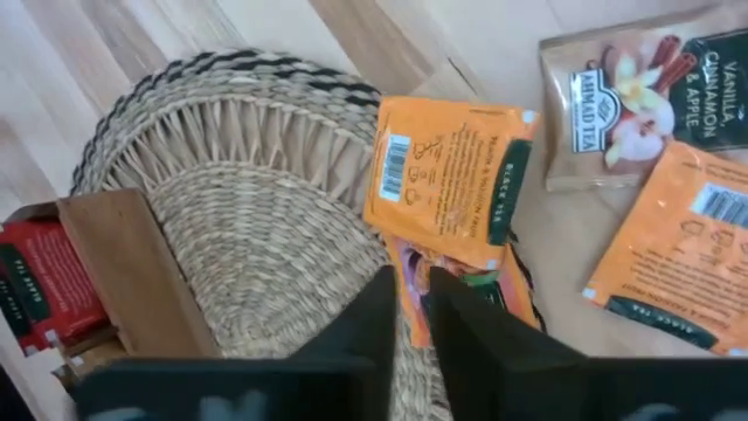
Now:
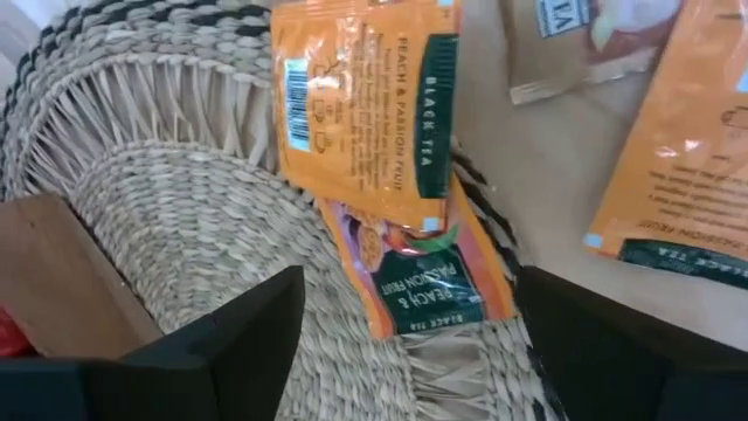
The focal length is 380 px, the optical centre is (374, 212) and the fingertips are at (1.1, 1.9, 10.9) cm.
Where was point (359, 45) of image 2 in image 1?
[457, 135]
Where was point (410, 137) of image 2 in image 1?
[488, 202]
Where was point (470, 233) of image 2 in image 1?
[509, 275]
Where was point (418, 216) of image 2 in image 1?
[484, 257]
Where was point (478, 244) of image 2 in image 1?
[515, 284]
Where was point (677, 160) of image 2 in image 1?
[651, 247]
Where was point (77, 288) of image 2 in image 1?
[146, 274]
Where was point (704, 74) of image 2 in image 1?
[671, 196]
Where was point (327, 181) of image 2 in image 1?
[407, 224]
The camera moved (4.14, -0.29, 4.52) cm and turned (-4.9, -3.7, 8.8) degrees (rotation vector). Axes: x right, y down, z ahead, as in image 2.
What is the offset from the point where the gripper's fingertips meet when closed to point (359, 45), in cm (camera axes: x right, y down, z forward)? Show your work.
Same point in image 1: (457, 135)
Lens distortion: small
With the camera's turn undone = (457, 135) rotated by (4.9, 3.7, -8.8) degrees = (469, 85)
Parallax in x = 469 - 359 = 110 px
Pixels from centre = 469 - 374 = 95 px
Depth = (focal length * move right - pixels from centre * move ahead) / parallax = (380 * 4.14 - 95 * 4.52) / 110 = (1573.2 - 429.4) / 110 = 1143.8 / 110 = 10.4 cm
Right of the camera = (x - centre x) * depth / focal length = (359 - 374) * 10.4 / 380 = -0.4 cm
Down from the camera = (y - centre y) * depth / focal length = (45 - 212) * 10.4 / 380 = -4.6 cm
From the fingertips = (right, down, depth) - fingertips = (-0.4, -4.6, 10.4) - (1.1, 1.9, 10.9) = (-1.5, -6.5, -0.5) cm
Between the fingers? no
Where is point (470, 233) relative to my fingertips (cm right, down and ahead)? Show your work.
Same point in image 1: (509, 275)
Lens distortion: small
With the camera's turn undone = (509, 275) rotated by (4.9, 3.7, -8.8) degrees = (542, 220)
Parallax in x = 542 - 470 = 72 px
Pixels from centre = 542 - 374 = 168 px
Depth = (focal length * move right - pixels from centre * move ahead) / parallax = (380 * 4.14 - 168 * 4.52) / 72 = (1573.2 - 759.36) / 72 = 813.84 / 72 = 11.3 cm
Right of the camera = (x - centre x) * depth / focal length = (470 - 374) * 11.3 / 380 = 2.9 cm
Down from the camera = (y - centre y) * depth / focal length = (233 - 212) * 11.3 / 380 = 0.6 cm
From the fingertips = (right, down, depth) - fingertips = (2.9, 0.6, 11.3) - (1.1, 1.9, 10.9) = (1.8, -1.3, 0.4) cm
Between the fingers? maybe
